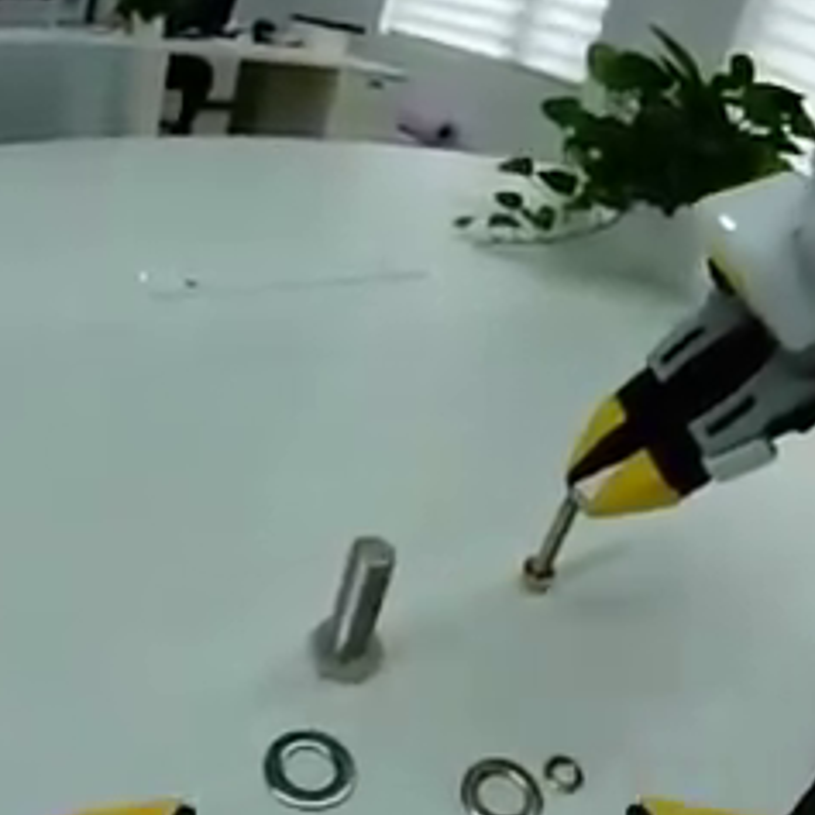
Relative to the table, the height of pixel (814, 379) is 7.0 in.
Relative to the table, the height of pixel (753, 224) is 9.0 in.
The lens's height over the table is 10.3 in.
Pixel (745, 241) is 8.7 in above the table.
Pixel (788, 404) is 6.4 in above the table.
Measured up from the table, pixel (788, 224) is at 9.2 in.
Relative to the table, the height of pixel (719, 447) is 5.2 in.
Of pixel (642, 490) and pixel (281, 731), pixel (642, 490) is higher.
